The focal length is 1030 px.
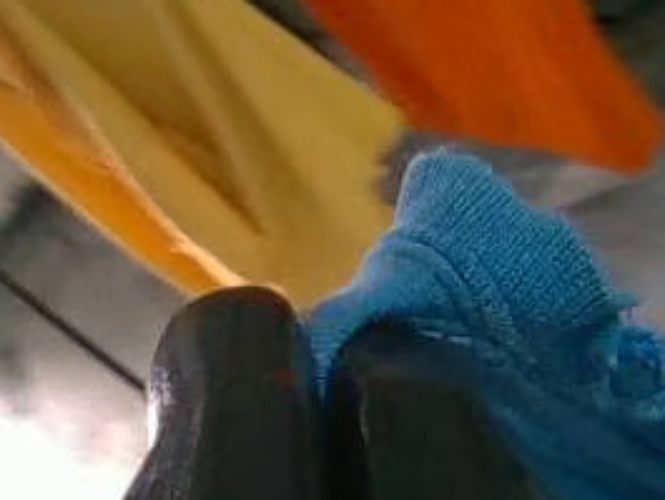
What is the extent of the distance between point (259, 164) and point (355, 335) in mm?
773

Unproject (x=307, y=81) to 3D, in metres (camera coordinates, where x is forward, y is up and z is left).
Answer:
(0.863, 0.142, 0.023)

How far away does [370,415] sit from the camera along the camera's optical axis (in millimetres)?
76

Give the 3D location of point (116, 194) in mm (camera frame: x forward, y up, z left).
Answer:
(881, 49, 192)

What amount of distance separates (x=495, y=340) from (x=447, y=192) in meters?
0.01

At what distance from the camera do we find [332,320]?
98 millimetres

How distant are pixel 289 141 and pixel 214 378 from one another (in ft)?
2.60

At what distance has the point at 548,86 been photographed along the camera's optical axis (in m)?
1.09

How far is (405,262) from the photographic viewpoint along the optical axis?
0.10 metres

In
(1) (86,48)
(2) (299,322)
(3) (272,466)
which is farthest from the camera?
(1) (86,48)

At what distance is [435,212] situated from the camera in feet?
0.33

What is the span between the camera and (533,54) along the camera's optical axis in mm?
1055

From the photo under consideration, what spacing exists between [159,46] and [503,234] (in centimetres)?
75.3

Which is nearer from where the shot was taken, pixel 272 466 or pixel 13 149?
pixel 272 466

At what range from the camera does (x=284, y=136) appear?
863mm

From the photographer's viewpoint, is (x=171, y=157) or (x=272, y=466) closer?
(x=272, y=466)

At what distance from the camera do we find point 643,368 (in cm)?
10.4

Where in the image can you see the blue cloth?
(533,440)
